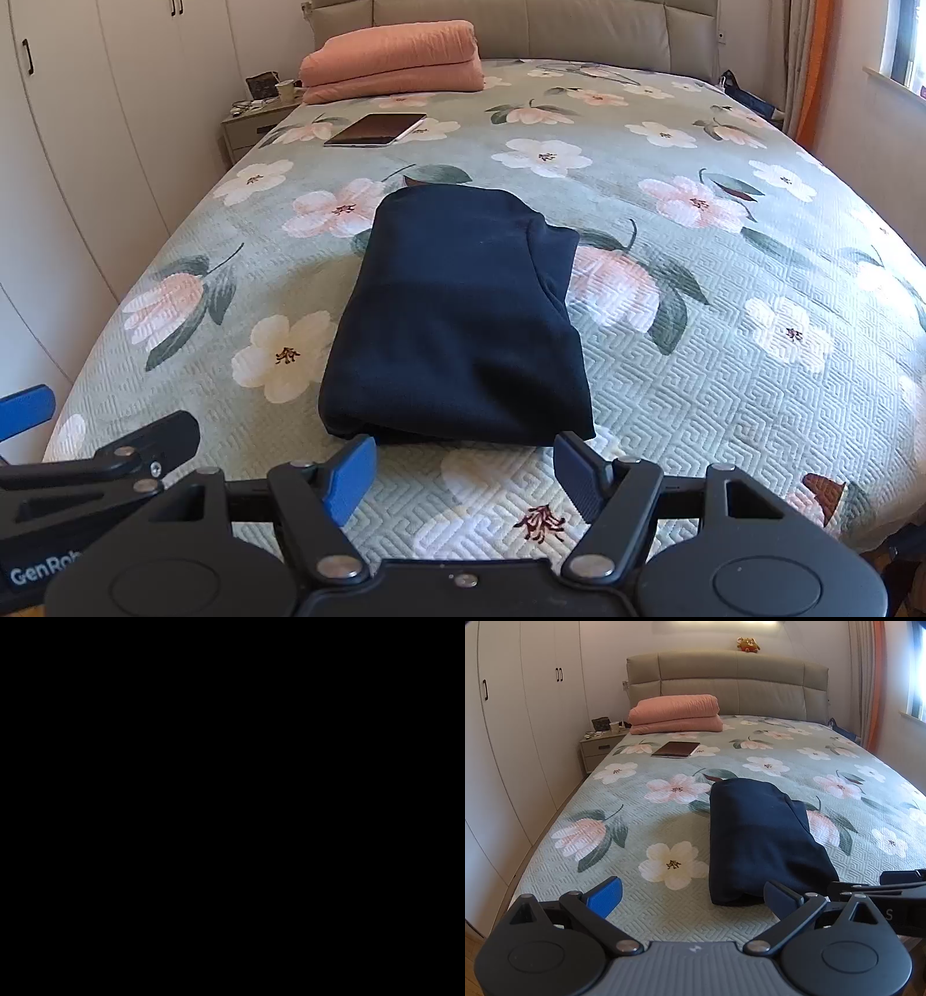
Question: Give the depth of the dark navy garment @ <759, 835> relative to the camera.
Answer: The depth is 39cm.

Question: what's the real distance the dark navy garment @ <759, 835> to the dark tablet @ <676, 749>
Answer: Roughly 79cm in a straight line.

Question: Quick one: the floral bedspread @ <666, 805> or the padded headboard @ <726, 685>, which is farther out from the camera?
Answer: It's the padded headboard.

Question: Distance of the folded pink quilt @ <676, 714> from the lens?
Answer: 135cm from the camera.

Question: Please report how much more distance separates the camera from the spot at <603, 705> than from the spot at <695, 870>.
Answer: My estimate is 152cm.

